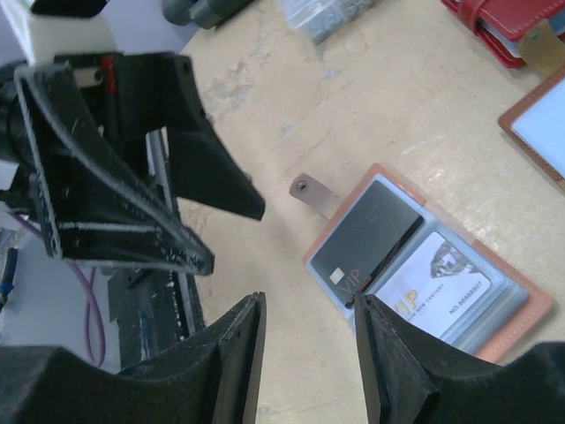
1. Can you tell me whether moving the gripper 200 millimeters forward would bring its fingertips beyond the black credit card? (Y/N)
Y
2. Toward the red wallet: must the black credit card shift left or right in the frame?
right
